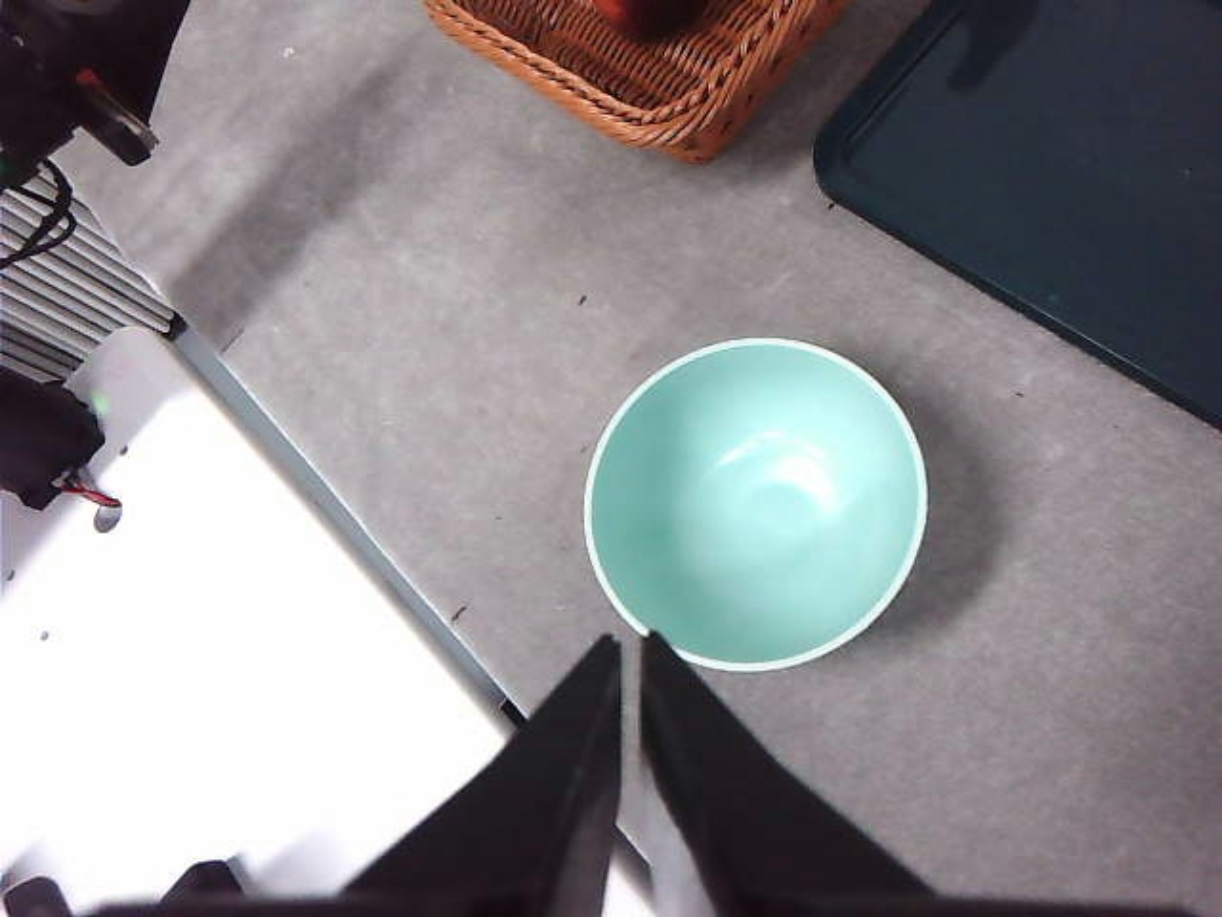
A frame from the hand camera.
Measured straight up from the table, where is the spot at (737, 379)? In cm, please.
4.1 cm.
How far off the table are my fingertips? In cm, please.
22.0 cm.
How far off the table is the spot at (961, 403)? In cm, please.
0.0 cm.
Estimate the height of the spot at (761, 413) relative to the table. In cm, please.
2.1 cm.
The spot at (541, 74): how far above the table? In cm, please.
6.4 cm.
